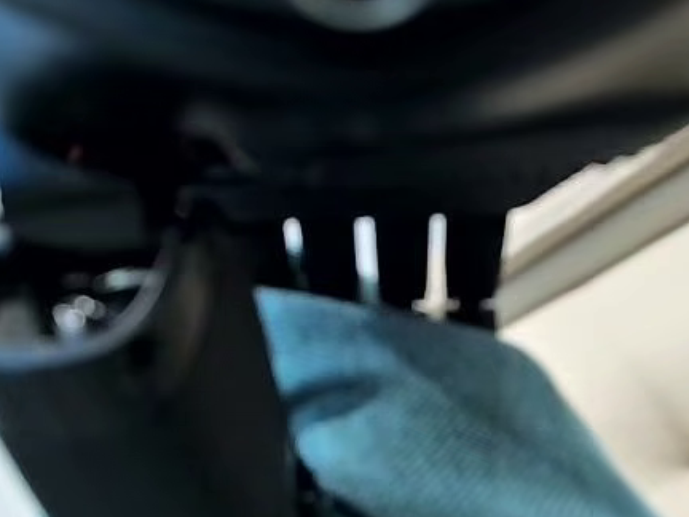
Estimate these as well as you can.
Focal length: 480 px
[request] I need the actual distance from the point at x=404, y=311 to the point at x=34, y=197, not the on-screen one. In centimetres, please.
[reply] Somewhere around 7.2 centimetres.
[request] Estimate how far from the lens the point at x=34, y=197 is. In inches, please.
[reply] It's 2.6 inches away.
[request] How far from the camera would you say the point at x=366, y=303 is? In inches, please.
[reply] Around 4.5 inches.
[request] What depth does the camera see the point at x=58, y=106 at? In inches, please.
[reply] It's roughly 2.2 inches from the lens.
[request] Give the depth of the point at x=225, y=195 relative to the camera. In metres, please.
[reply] The camera is 0.075 metres from the point at x=225, y=195.
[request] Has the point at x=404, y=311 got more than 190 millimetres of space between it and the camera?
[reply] No.
